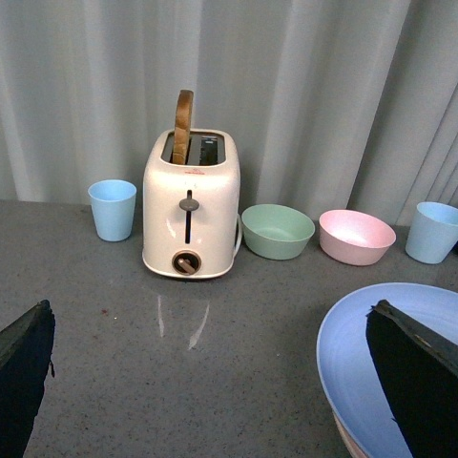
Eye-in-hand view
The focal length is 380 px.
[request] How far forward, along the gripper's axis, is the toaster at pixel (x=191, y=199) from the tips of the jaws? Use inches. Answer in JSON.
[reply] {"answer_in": 13.7}
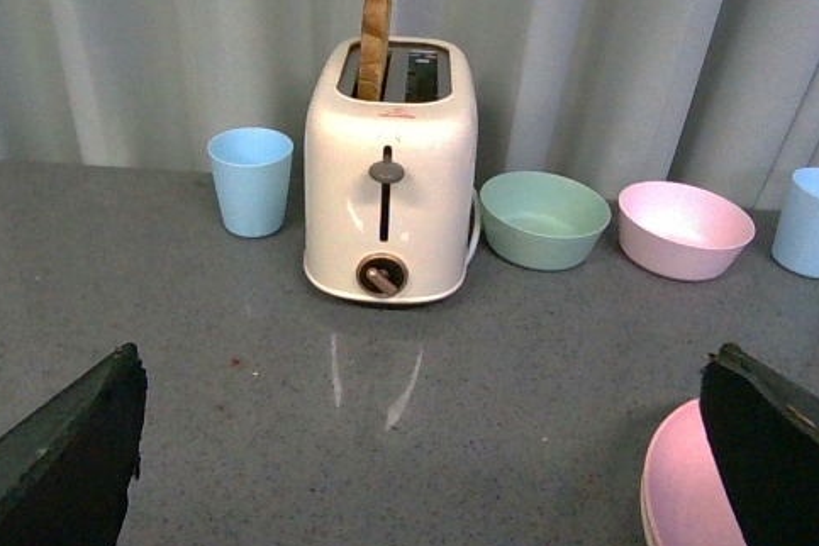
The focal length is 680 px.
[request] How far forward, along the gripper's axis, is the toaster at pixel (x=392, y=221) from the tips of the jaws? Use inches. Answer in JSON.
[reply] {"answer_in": 14.1}
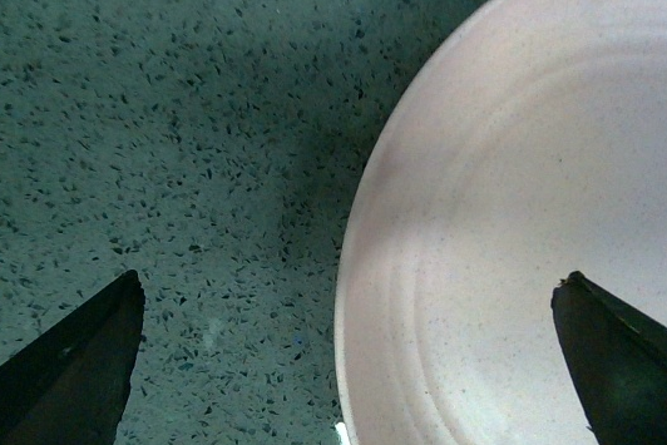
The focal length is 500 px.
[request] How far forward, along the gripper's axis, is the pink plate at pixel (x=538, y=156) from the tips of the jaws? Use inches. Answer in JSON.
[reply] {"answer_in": 2.8}
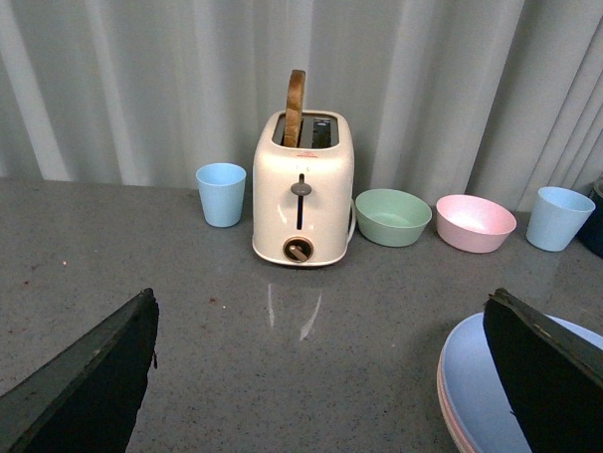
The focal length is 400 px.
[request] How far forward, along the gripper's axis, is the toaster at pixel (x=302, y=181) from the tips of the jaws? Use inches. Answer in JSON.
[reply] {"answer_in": 14.1}
